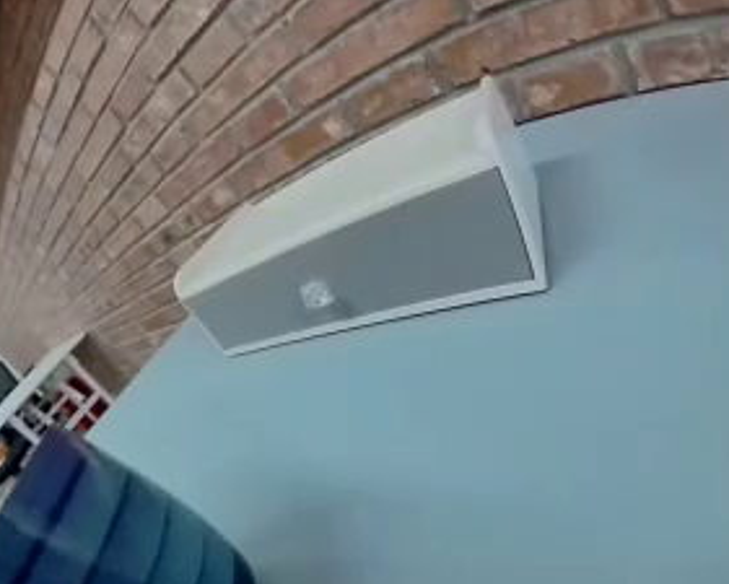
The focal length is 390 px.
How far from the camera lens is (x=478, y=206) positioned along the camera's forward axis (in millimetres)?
195

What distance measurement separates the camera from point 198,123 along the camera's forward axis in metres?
0.602

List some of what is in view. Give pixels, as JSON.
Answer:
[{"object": "cup", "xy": [105, 543]}]

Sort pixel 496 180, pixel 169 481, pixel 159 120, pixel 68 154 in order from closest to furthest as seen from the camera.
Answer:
1. pixel 496 180
2. pixel 169 481
3. pixel 159 120
4. pixel 68 154

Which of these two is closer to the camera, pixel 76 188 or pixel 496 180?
pixel 496 180

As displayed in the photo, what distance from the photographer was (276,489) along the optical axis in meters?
0.169

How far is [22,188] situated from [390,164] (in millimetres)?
1149

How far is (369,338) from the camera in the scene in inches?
9.65

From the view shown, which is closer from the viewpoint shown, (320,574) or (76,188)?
(320,574)

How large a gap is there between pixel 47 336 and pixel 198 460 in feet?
6.876

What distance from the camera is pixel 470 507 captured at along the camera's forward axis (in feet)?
0.417

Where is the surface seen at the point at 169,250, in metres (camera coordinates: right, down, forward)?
(-0.414, -0.112, 0.824)

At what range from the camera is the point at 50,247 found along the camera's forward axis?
1.032 meters

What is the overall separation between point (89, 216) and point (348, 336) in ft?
2.980

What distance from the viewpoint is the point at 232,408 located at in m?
0.252

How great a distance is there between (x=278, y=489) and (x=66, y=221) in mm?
1092

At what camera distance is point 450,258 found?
215mm

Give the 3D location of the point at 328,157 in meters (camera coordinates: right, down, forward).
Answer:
(-0.043, -0.186, 0.574)
